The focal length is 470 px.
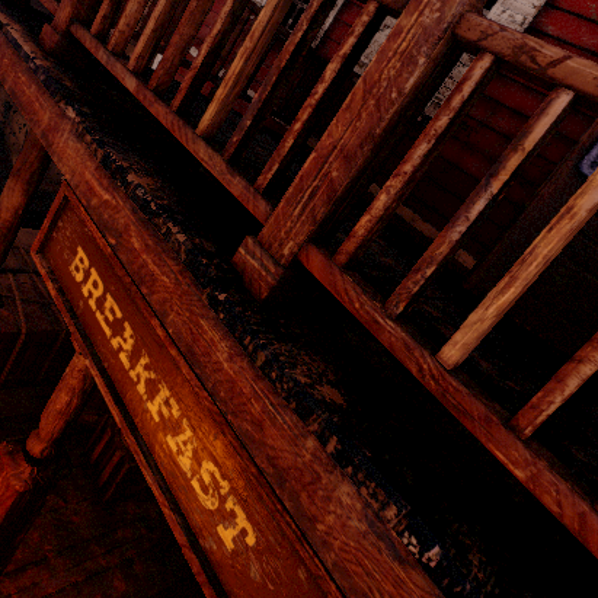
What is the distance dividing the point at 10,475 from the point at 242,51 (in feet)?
9.29

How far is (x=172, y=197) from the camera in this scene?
1623mm

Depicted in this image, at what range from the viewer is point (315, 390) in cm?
115

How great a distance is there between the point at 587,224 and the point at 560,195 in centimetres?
25

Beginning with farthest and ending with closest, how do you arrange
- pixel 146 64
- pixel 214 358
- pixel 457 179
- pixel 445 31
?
pixel 457 179
pixel 146 64
pixel 214 358
pixel 445 31

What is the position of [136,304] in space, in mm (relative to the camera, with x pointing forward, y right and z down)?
(1635, -573, 11)

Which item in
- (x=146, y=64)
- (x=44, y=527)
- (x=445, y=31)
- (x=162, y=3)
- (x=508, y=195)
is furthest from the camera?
(x=44, y=527)

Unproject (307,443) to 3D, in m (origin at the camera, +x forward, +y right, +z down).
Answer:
(1.15, 0.02, 0.33)

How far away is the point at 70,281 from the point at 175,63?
0.99 m

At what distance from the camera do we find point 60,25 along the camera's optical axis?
2.21m

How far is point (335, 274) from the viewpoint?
128cm

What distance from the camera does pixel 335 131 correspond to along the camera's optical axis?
4.14ft

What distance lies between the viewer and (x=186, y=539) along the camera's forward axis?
1.42 metres

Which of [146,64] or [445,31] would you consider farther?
[146,64]

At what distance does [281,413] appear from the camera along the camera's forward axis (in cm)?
119

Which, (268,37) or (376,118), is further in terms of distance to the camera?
(268,37)

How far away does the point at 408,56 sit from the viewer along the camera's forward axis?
1.14 meters

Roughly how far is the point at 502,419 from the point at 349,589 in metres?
0.49

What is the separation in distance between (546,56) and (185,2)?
3385mm

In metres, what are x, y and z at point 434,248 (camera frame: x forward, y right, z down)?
(1.14, 0.33, -0.13)

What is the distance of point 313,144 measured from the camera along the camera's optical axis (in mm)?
5094

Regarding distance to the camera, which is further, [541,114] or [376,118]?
[376,118]

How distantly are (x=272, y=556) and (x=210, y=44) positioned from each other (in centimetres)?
166
